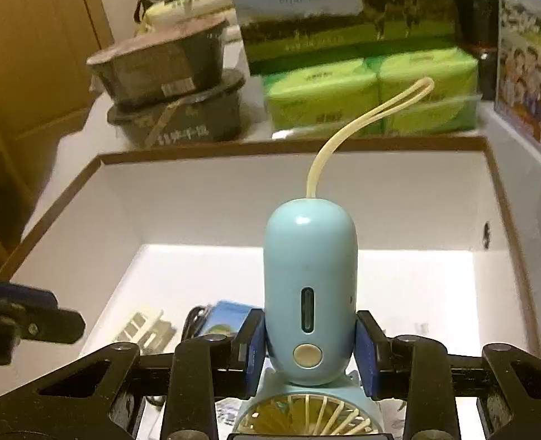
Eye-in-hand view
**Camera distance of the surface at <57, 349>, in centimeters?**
approx. 31.7cm

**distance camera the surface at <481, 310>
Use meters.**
approx. 0.280m

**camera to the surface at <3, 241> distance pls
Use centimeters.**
approx. 138.2cm

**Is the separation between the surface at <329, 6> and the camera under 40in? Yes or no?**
yes

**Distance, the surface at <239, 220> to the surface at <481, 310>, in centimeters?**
approx. 22.1cm

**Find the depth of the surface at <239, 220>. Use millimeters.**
approx. 381mm

